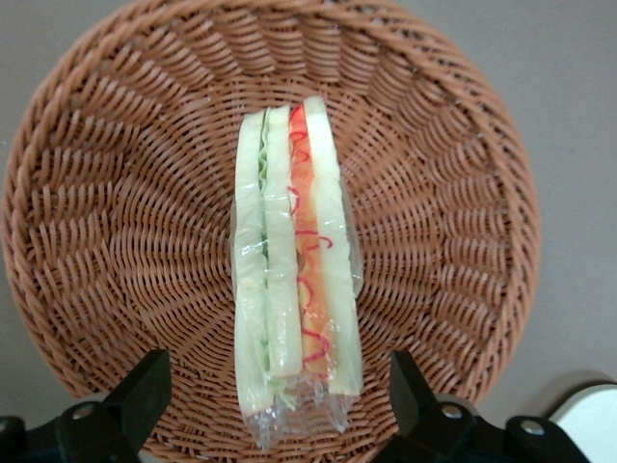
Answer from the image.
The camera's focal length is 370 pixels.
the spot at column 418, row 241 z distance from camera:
0.238 metres
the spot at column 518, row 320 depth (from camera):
0.204 metres
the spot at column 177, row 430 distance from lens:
0.245 metres
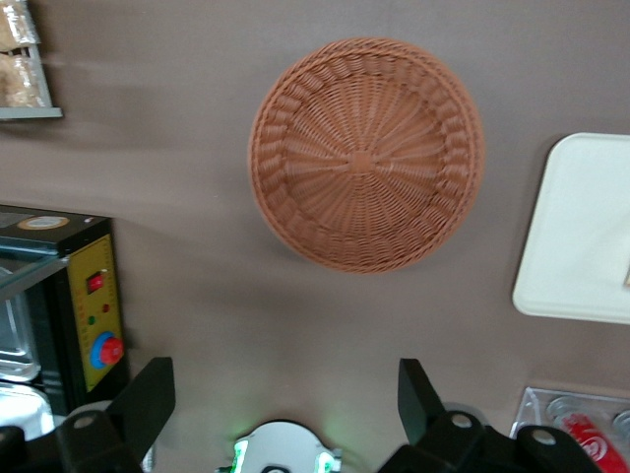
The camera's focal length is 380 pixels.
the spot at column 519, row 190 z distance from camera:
0.523 metres
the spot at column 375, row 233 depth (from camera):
0.551 metres
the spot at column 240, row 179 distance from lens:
0.559 metres
